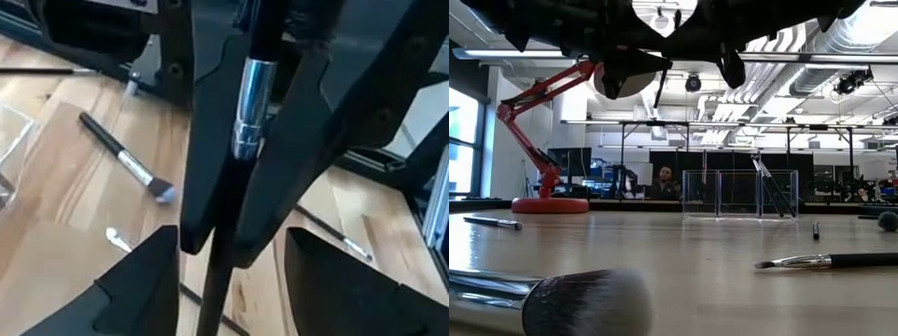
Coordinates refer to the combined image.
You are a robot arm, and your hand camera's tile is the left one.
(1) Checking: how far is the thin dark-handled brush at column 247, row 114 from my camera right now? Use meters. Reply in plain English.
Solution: Looking through the camera, the thin dark-handled brush at column 247, row 114 is about 0.095 meters away.
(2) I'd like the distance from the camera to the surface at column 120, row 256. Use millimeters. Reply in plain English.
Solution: The range from the camera to the surface at column 120, row 256 is 360 millimeters.
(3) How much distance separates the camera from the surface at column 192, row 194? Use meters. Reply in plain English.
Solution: The surface at column 192, row 194 is at a depth of 0.090 meters.
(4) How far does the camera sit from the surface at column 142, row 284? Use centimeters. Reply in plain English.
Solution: In camera coordinates, the surface at column 142, row 284 has a depth of 7.3 centimeters.
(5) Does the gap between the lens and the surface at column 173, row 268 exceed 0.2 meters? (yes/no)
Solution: No.
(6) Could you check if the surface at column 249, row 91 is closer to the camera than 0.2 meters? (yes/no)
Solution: Yes.
